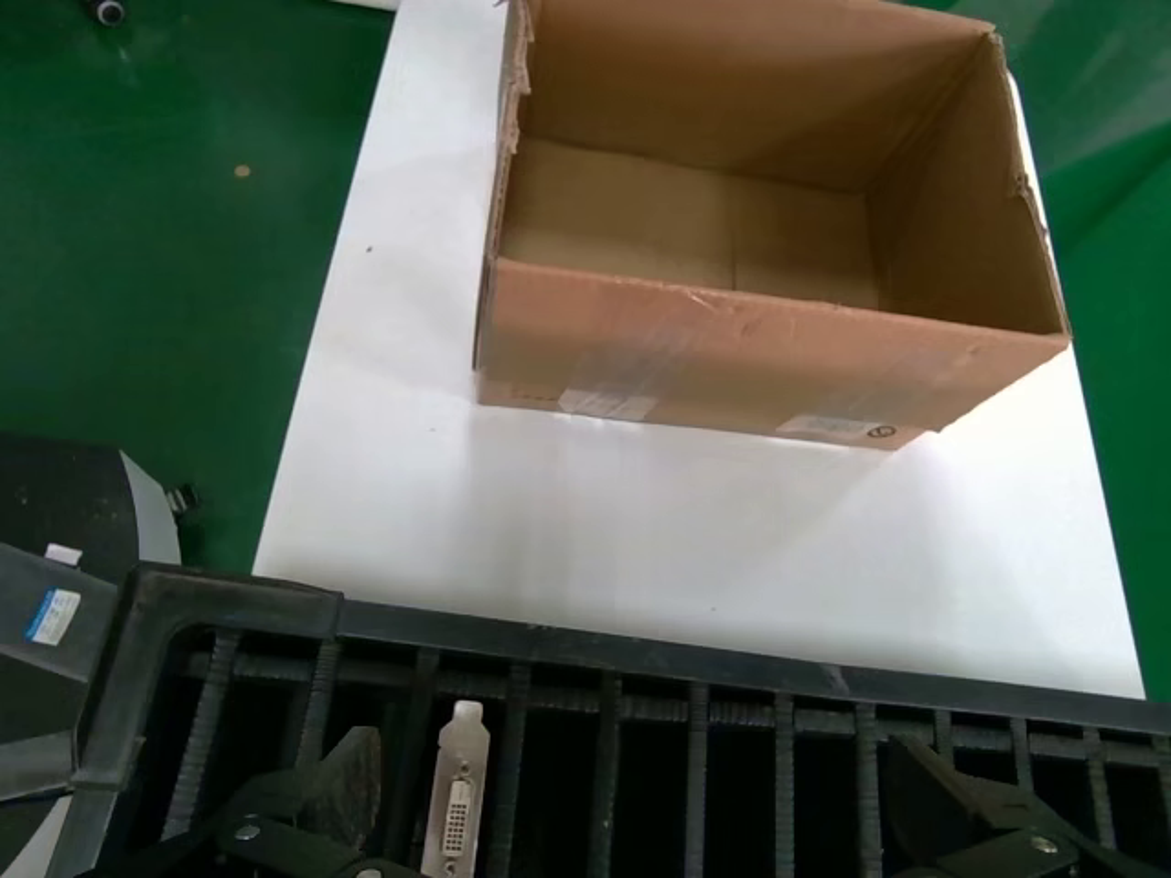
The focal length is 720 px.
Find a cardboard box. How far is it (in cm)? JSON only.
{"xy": [765, 218], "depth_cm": 57.7}
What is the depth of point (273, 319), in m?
1.184
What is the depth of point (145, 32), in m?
1.341
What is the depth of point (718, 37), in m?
0.474
